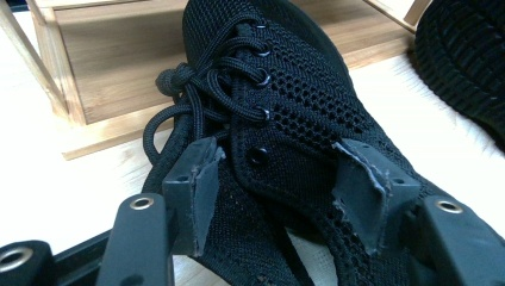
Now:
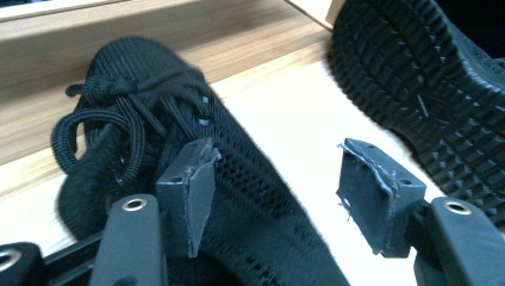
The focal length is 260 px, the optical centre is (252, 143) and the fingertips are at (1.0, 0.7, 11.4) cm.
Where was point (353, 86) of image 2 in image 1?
[436, 78]
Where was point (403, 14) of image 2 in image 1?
[502, 10]
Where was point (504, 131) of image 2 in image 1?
out of view
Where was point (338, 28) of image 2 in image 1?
[425, 24]
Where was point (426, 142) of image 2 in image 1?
out of view
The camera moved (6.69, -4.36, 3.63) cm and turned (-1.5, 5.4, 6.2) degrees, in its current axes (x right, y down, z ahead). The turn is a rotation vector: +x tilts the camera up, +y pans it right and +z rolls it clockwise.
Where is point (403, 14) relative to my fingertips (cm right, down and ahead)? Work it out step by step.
In image 1: (502, 10)
Lens distortion: small
With the camera's turn undone = (502, 10) rotated by (1.5, -5.4, -6.2) degrees = (447, -11)
Disparity in x = 447 − 403 = 44 px
Pixels from centre = 447 − 252 = 195 px
Depth = (focal length × move right − pixels from centre × move ahead) / disparity = (260 × 6.69 − 195 × 3.63) / 44 = (1739.4 − 707.85) / 44 = 1031.55 / 44 = 23.4 cm
Right of the camera = (x − centre x) × depth / focal length = (403 − 252) × 23.4 / 260 = 13.6 cm
Down from the camera = (y − centre y) × depth / focal length = (14 − 143) × 23.4 / 260 = -11.6 cm
Offset = (right, down, depth) − fingertips = (13.6, -11.6, 23.4) − (1.0, 0.7, 11.4) = (12.6, -12.3, 12.0) cm
If I closed now, would that point be between the fingertips? no
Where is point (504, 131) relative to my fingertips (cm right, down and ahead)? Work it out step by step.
In image 1: out of view, so can't triangulate
Estimated depth ≈ 18.5 cm
Right of the camera ≈ 18.1 cm
Down from the camera ≈ -0.8 cm
Offset = (right, down, depth) − fingertips = (18.1, -0.8, 18.5) − (1.0, 0.7, 11.4) = (17.1, -1.5, 7.1) cm
If I closed now, would that point be between the fingertips? no
